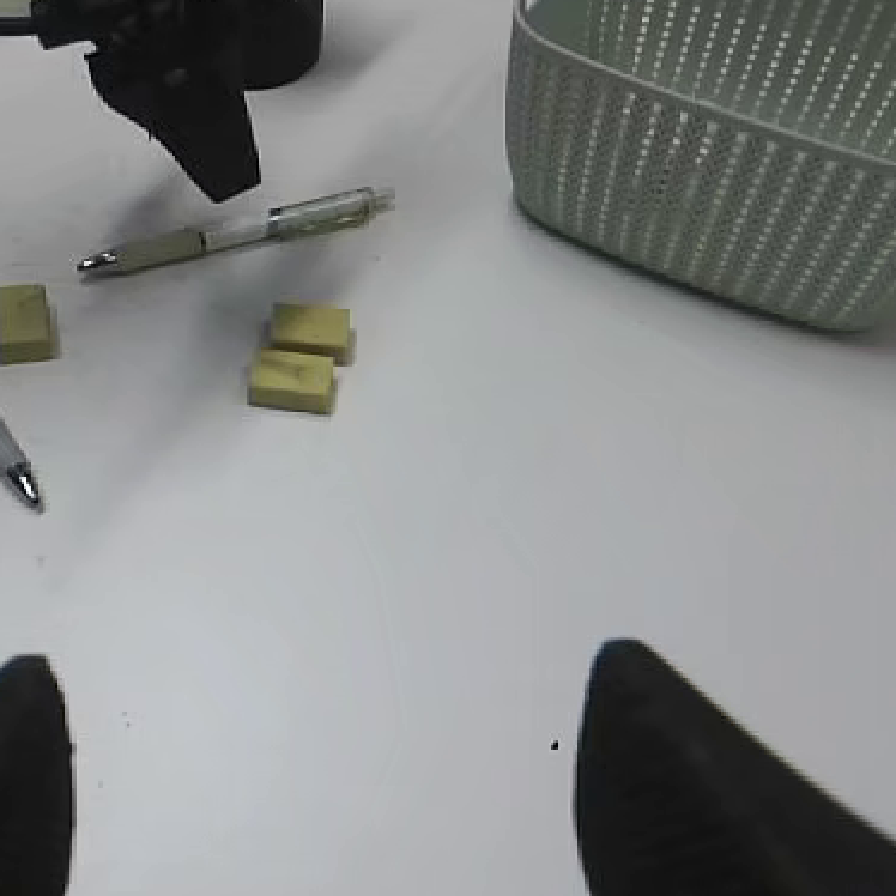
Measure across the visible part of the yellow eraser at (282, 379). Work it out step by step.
Actual size ≈ 3.2 cm
Edges: (249, 375), (333, 386)
Size in pixels = √((333 − 249)² + (386 − 375)²) = 85 px
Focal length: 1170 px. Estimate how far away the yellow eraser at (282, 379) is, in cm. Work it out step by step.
Distance from the camera = focal length × actual size ÷ size in pixels = 1170 × 3.2 ÷ 85 = 44.0 cm
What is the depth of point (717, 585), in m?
0.407
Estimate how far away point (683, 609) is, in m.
0.400
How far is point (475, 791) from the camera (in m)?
0.356
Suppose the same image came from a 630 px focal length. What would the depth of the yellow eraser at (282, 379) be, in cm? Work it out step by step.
Distance from the camera = focal length × actual size ÷ size in pixels = 630 × 3.2 ÷ 85 = 23.7 cm
